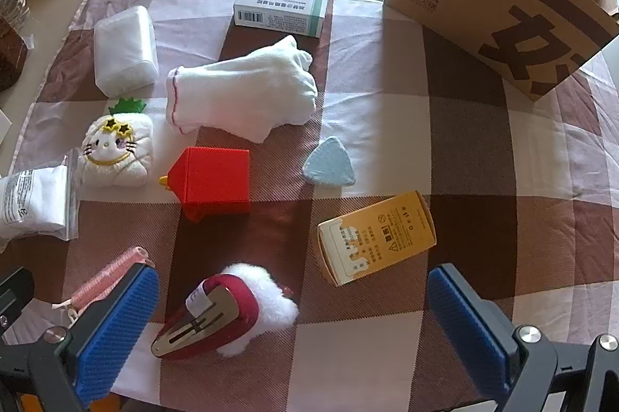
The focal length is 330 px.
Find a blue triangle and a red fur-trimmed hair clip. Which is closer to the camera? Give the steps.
Blue triangle: at (329, 163), depth ≈ 25.7 cm
Red fur-trimmed hair clip: at (223, 316), depth ≈ 19.6 cm
Comparison: 19.6 < 25.7
Answer: red fur-trimmed hair clip
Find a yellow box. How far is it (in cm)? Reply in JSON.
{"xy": [378, 236], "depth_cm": 21.8}
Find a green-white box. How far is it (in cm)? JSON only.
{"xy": [281, 10], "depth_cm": 29.4}
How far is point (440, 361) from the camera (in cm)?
23.3
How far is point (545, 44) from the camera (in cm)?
24.2
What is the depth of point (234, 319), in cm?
19.1
